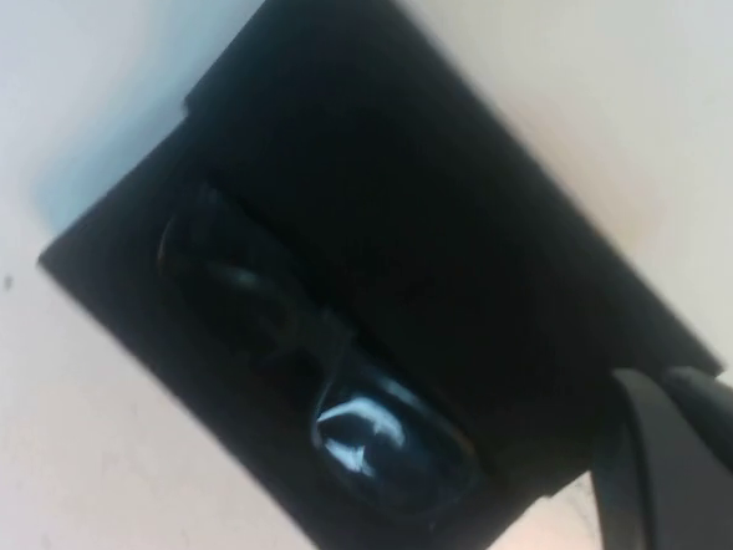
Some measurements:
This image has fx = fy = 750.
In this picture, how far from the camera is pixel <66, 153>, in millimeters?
270 millimeters.
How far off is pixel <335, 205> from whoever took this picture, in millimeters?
253 millimeters.
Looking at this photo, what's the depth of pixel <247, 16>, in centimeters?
27.3 centimeters.
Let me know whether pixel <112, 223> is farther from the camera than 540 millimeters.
No.
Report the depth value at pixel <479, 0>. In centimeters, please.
27.7 centimeters.
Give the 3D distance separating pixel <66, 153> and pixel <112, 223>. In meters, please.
0.036 meters.
